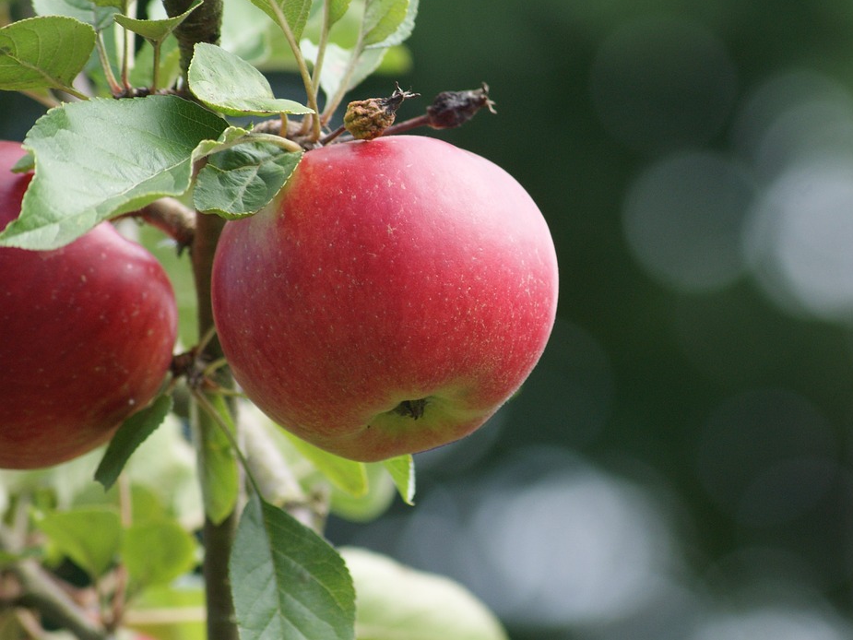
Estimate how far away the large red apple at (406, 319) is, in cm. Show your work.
Opposite edges: (211, 297), (558, 297)
True size ≈ 6.6 cm
Apparent size = 558 - 211 = 347 px
Focal length ≈ 9130 px
Distance from the camera = focal length × true size / apparent size = 9130 × 6.6 / 347 = 173.7 cm
